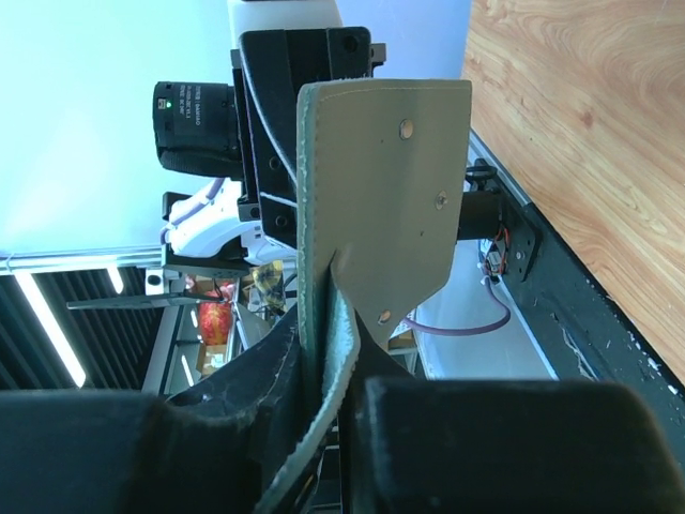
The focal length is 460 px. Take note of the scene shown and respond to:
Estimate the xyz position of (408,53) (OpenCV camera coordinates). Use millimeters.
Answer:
(108, -334, 748)

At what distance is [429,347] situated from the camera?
39.82 inches

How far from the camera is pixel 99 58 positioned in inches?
27.79

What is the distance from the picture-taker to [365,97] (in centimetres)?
12.9

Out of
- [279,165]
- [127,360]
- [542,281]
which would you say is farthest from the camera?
[127,360]

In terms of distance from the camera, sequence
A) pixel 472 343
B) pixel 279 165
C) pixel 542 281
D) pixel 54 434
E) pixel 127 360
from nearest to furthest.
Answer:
pixel 54 434
pixel 279 165
pixel 542 281
pixel 472 343
pixel 127 360

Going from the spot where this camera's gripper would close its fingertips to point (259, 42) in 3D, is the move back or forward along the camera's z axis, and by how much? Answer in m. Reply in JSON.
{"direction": "forward", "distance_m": 0.063}

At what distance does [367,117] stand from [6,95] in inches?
32.90

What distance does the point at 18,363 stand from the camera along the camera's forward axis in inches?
119.24

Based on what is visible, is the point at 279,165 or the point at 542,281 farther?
the point at 542,281

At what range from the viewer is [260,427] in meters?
0.061

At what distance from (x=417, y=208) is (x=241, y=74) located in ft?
0.414

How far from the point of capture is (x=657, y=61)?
1.065ft

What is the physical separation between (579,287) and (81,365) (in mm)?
4078

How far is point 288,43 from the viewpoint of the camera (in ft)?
0.713

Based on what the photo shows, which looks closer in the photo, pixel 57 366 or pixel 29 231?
pixel 29 231

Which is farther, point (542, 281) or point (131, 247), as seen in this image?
point (131, 247)

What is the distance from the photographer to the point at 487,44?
615mm

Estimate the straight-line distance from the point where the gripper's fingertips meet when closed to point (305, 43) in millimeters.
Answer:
139

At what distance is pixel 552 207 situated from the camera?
18.79 inches

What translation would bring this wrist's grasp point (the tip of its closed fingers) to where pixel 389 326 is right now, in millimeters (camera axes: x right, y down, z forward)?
(23, 9, 23)

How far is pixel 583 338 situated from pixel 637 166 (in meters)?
0.169

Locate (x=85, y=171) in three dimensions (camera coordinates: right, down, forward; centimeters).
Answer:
(-46.3, -15.3, 82.0)

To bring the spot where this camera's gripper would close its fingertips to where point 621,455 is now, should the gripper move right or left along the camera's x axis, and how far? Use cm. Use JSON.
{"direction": "right", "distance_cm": 2.5}

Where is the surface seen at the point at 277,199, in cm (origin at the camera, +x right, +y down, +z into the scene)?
(-3.3, -2.9, 23.5)

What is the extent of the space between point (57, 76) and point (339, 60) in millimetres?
697

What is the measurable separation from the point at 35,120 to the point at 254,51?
73.0cm
